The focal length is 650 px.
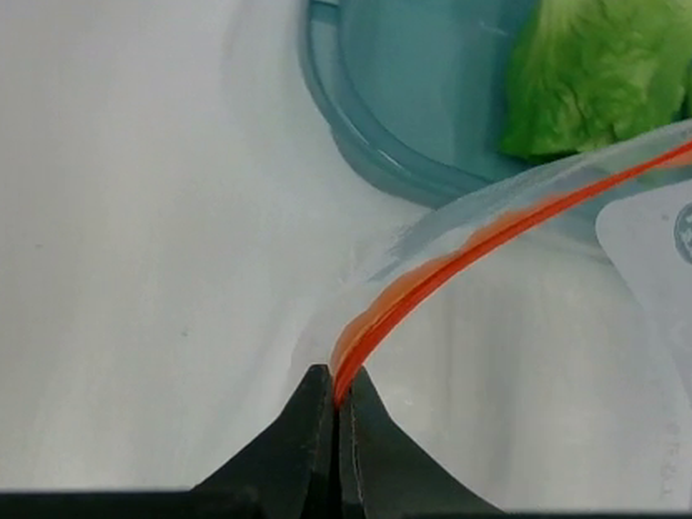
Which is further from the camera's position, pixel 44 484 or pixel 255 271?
pixel 255 271

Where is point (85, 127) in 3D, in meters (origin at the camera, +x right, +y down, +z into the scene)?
(-0.141, -0.071, 0.352)

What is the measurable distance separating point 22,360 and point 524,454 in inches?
10.88

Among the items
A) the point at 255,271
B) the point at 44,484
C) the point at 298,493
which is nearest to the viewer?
the point at 298,493

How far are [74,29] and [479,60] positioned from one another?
0.822ft

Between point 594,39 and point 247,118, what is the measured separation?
19.4cm

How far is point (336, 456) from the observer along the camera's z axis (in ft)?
0.316

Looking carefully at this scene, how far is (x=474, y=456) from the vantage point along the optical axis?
14.27 inches

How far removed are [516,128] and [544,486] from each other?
0.208m

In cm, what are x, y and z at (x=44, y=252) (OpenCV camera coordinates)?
(-15.4, -0.4, 32.8)

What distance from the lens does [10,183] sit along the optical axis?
333mm

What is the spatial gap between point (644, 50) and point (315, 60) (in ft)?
0.563

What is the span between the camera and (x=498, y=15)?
0.451 m

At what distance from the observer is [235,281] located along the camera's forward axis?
352 millimetres

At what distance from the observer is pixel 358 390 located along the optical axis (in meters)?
0.124

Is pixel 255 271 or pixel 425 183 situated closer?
pixel 425 183

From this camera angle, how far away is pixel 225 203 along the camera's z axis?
362 millimetres

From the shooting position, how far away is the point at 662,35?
345mm

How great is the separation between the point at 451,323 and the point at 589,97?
5.64 inches

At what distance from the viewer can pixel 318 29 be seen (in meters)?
0.315

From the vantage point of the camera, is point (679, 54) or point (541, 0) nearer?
point (679, 54)

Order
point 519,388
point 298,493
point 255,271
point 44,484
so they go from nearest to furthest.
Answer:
point 298,493
point 44,484
point 255,271
point 519,388

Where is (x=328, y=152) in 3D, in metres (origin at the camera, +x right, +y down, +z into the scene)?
(-0.011, -0.063, 0.388)
